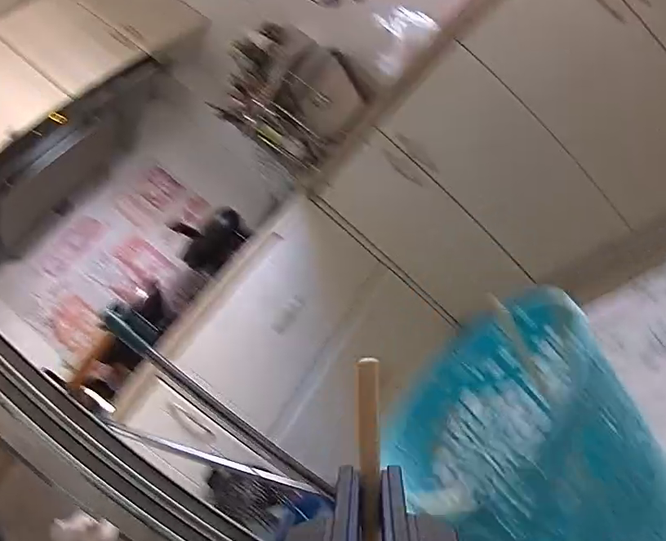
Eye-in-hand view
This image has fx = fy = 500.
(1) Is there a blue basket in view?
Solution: yep
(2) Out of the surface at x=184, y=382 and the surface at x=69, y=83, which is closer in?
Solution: the surface at x=184, y=382
